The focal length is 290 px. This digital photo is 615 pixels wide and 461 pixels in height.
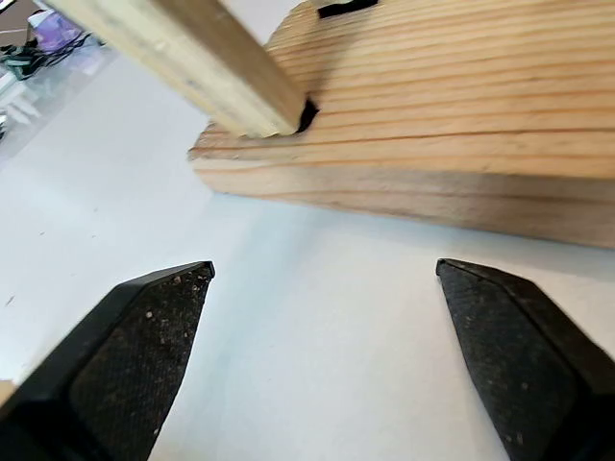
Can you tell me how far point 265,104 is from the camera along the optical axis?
118 millimetres

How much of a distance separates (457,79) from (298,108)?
63 mm

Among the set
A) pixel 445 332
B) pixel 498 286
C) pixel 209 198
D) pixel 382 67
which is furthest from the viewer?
pixel 209 198

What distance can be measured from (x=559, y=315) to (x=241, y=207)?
14.8 cm

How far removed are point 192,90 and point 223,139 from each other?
0.120 ft

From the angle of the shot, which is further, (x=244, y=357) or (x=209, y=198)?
(x=209, y=198)

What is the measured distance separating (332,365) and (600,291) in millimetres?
83

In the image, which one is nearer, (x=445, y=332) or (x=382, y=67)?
(x=445, y=332)

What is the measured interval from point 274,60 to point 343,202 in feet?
0.206

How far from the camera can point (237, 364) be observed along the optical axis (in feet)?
0.378

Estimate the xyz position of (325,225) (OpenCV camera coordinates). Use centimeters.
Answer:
(0.5, -1.1, 13.6)

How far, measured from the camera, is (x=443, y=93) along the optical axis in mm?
104

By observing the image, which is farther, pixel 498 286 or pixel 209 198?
pixel 209 198

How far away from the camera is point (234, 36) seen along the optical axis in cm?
10.3

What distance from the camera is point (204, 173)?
0.171 m

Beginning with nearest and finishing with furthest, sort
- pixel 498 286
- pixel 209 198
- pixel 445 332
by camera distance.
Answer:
pixel 498 286
pixel 445 332
pixel 209 198

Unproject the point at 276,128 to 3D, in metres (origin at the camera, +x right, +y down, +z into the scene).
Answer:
(-0.017, -0.054, 0.129)

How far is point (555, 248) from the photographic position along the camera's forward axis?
0.300 ft

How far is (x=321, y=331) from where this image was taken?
4.31 inches

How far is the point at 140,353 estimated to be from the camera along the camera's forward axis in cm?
6.2

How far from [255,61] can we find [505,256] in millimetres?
114

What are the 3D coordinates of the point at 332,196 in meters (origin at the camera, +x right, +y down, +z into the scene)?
(0.008, -0.023, 0.129)

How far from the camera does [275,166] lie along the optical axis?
13.0 cm
